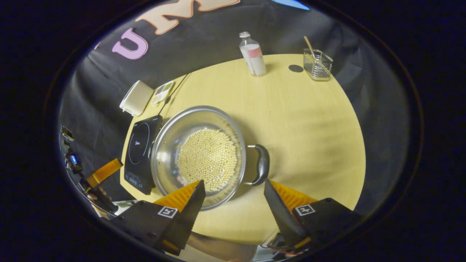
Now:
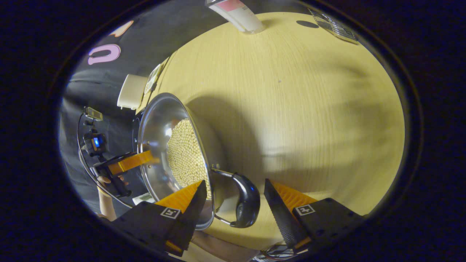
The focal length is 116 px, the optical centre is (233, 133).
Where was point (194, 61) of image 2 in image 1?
[212, 88]
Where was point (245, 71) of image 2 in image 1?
[252, 102]
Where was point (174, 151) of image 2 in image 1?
[187, 153]
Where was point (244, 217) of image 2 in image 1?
[264, 171]
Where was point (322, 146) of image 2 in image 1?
[295, 142]
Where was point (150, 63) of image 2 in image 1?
[163, 76]
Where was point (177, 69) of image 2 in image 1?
[194, 90]
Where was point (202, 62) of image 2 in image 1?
[220, 91]
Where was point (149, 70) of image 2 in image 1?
[159, 83]
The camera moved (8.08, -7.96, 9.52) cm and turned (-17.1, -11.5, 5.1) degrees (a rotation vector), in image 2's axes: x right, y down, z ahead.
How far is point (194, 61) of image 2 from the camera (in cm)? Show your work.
Same point in image 1: (212, 88)
Lens distortion: too large to triangulate
Depth ≈ 25.0 cm
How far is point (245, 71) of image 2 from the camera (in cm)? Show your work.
Same point in image 1: (252, 102)
Lens distortion: too large to triangulate
Depth ≈ 16.9 cm
